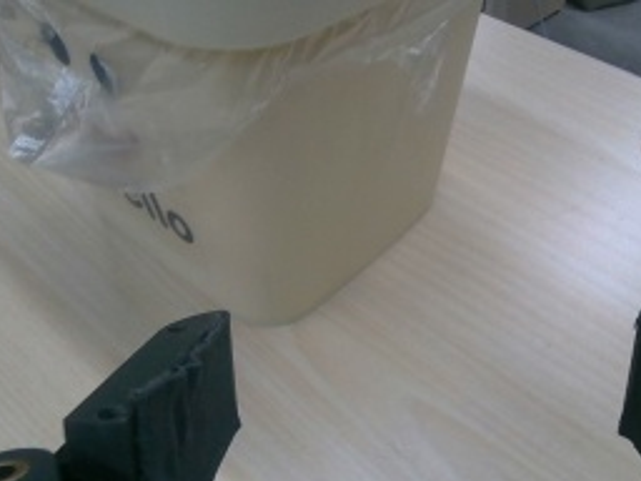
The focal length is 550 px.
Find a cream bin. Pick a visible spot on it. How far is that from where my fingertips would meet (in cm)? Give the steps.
Where the fingertips would meet: at (422, 332), depth ≈ 11.2 cm
Cream bin: at (326, 189), depth ≈ 20.3 cm
Forward = object depth − fingertip depth = 20.3 − 11.2 = 9.1 cm
Right of the fingertips ≈ -2.9 cm
Down from the fingertips ≈ -4.8 cm
Straight-line distance = √(forward² + right² + down²) = √(9.1² + (-2.9)² + (-4.8)²) = 10.7 cm
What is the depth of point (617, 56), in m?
1.769
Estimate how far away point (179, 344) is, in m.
0.081
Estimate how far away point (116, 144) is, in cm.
17.8
